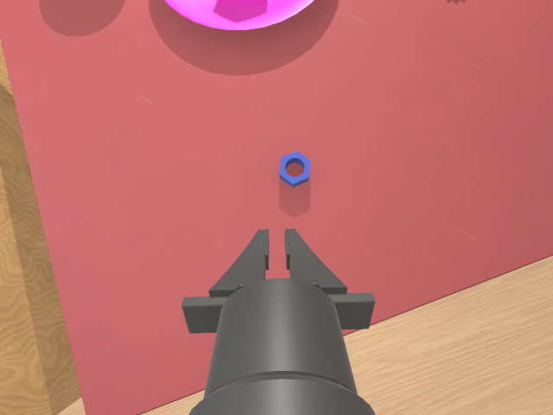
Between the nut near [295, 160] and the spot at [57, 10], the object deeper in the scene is the spot at [57, 10].
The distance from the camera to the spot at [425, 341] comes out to 0.829 metres.
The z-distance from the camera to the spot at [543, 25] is 0.315 metres.
